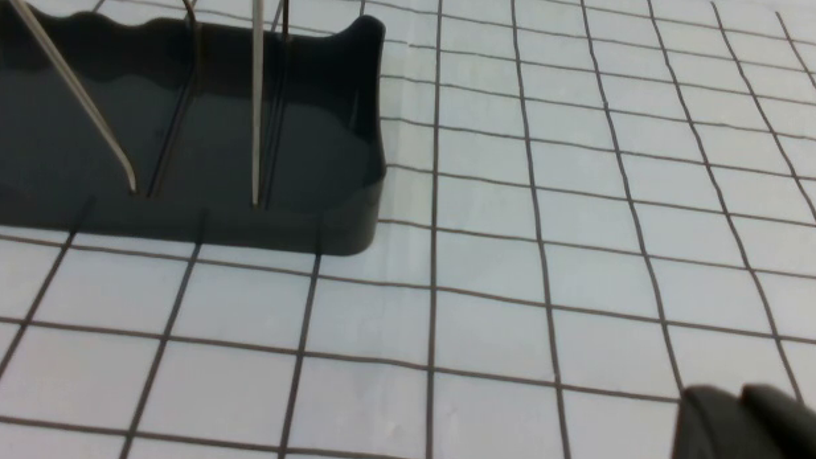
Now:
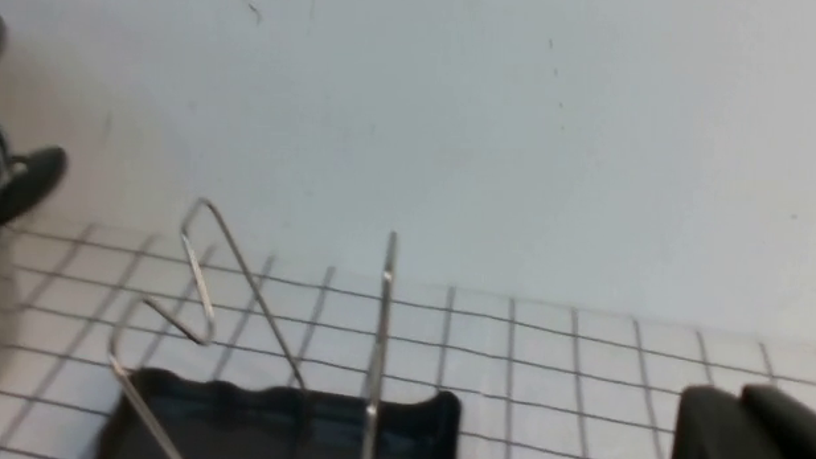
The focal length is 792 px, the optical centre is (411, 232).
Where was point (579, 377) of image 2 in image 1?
[517, 30]
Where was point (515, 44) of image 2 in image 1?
out of view
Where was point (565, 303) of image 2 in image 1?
out of view
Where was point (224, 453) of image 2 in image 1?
[102, 89]
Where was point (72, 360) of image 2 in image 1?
out of view
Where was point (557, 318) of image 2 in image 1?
out of view
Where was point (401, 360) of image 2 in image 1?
[313, 13]
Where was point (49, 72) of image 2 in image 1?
out of view
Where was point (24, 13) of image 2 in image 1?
out of view
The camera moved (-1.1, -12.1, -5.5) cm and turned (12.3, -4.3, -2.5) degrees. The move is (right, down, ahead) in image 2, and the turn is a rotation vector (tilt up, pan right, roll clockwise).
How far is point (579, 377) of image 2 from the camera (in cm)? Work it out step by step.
In image 1: (517, 30)
Lens distortion: small
With the camera's turn undone = (517, 30) rotated by (-12.3, 4.3, 2.5) degrees = (579, 209)
Parallax in y = 209 - 377 = -168 px
Pixels from centre = 209 - 232 = -23 px
Depth = (focal length · move down - pixels from centre · move ahead) / parallax = (792 · (-12.1) - (-23) · (-5.5)) / (-168) = (-9583.2 - 126.5) / (-168) = -9709.7 / (-168) = 57.8 cm
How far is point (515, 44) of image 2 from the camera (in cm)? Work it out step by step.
In image 1: out of view, so can't triangulate
Estimated depth ≈ 54.4 cm
